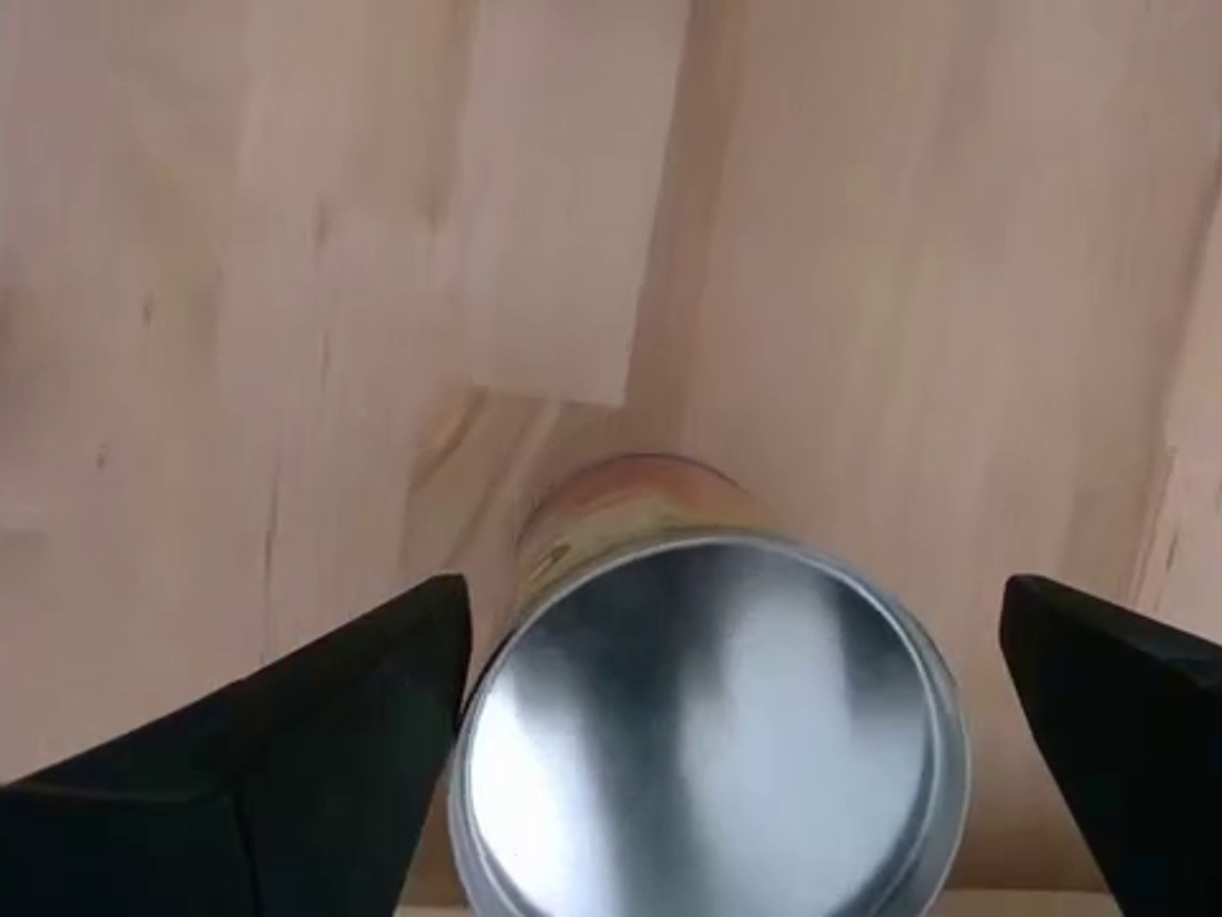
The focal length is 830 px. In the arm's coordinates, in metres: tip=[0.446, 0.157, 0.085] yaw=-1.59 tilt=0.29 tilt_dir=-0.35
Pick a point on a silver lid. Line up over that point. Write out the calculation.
Silver lid: pixel (709, 767)
Spot straight below the gripper: (751, 602)
Error right in the image ≈ -0.006 m
Error up in the image ≈ -0.021 m
Image right, in the arm's axes = (cos(yaw), sin(yaw)) = (cos(-1.59), sin(-1.59)) = (-0.019, -1.000)
Image up, in the arm's axes = (-sin(yaw), cos(yaw)) = (1.000, -0.019)
Move = error right × image right + error up × image up = -0.006 × (-0.019, -1.000) + (-0.021) × (1.000, -0.019) = (-0.021, 0.006) m
New position = tip + move = (0.446, 0.157) + (-0.021, 0.006) = (0.425, 0.163) m
Length of the move = √((-0.021)² + 0.006²) = 0.022 m
Lined up already (within 0.02 m)? 0.022 ≥ 0.02, so no
